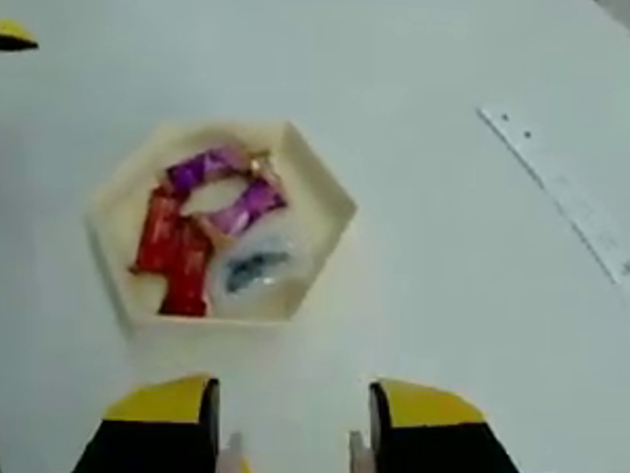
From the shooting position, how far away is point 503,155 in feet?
1.512

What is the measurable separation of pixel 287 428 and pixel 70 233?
250 millimetres

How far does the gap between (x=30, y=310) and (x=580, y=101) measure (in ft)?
2.330

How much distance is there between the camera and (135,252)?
1.147ft

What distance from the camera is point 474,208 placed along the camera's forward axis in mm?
417

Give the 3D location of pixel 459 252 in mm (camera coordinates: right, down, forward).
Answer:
(131, 16, 390)

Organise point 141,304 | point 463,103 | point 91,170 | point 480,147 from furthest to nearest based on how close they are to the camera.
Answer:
1. point 463,103
2. point 480,147
3. point 91,170
4. point 141,304

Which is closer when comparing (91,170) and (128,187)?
(128,187)

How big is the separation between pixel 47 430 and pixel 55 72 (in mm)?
425

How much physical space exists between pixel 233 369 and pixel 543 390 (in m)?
0.255

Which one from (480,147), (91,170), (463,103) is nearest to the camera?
(91,170)

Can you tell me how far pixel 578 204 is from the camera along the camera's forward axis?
0.435m

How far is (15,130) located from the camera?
410 mm

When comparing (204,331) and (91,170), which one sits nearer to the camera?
(204,331)

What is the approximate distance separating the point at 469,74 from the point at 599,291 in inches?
12.74

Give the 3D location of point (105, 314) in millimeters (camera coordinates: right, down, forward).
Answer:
(-166, 66, 325)

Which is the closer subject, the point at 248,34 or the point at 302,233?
the point at 302,233

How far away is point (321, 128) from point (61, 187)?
27.1 cm

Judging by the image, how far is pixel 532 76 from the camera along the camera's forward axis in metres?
0.553

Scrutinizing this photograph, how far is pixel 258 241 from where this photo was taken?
0.350 m

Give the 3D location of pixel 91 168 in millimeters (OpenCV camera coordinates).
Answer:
(-221, -63, 396)

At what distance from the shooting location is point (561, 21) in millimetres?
671

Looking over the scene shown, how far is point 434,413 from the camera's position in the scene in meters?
0.094
